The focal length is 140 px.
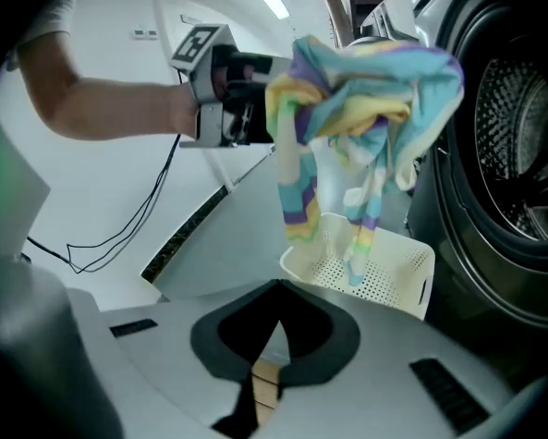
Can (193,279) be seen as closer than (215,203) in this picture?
Yes

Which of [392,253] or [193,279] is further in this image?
[193,279]

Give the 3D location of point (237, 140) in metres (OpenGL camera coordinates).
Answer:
(-0.050, 0.103, -0.165)

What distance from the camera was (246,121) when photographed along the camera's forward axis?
0.492 feet

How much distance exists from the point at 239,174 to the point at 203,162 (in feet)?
1.48

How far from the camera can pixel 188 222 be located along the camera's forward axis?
2.945 feet

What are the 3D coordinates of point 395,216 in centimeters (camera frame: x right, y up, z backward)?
(57.5, 0.7, -52.2)

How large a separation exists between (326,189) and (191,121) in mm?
862

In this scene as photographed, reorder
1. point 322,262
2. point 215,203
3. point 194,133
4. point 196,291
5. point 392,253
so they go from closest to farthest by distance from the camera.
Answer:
point 194,133 < point 392,253 < point 322,262 < point 196,291 < point 215,203

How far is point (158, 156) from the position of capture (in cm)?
67.8

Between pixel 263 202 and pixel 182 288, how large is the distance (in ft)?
2.28

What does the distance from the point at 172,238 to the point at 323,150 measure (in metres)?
1.72

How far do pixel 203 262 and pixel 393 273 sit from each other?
2.725 ft

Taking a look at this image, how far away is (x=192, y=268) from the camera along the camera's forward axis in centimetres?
66.8

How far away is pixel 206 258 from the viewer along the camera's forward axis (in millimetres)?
698

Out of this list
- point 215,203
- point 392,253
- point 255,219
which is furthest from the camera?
point 215,203

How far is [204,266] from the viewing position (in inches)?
25.94

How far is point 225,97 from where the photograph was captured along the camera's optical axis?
0.11 m

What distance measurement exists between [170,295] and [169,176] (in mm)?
702

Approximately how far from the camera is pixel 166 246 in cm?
75.1

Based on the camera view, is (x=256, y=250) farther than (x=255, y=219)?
No

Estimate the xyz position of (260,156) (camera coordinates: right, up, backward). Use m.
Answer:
(-0.190, 0.831, -1.734)

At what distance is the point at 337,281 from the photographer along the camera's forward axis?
0.41 m
